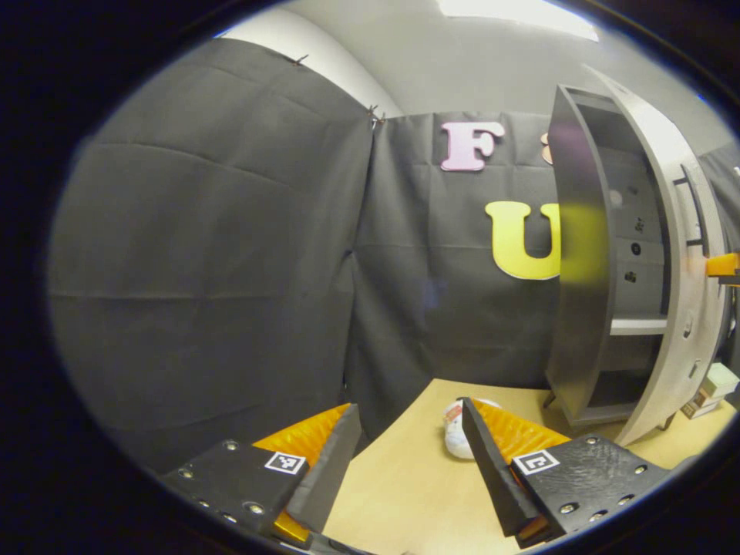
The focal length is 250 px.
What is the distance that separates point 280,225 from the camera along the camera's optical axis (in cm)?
73.5

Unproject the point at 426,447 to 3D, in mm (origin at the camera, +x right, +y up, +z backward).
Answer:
(110, -446, -430)

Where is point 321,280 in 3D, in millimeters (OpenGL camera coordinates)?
(-178, -14, -892)

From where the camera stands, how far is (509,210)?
2.553 feet

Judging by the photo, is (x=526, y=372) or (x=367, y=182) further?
(x=367, y=182)

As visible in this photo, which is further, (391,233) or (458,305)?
(391,233)

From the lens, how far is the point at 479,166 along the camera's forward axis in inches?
34.08

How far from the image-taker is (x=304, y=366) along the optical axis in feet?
2.606

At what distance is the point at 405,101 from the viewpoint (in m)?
2.212

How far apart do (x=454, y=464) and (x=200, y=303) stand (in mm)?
719

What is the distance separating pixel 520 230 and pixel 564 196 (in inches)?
10.78

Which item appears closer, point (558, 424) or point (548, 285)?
point (558, 424)

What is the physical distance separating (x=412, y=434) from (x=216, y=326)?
58.8cm

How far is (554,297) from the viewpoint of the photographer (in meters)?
0.671

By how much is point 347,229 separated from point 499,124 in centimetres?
92.9

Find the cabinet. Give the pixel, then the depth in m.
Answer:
(582, 255), 0.387 m

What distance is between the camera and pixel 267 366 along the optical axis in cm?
67.2

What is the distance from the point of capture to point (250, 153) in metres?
0.595
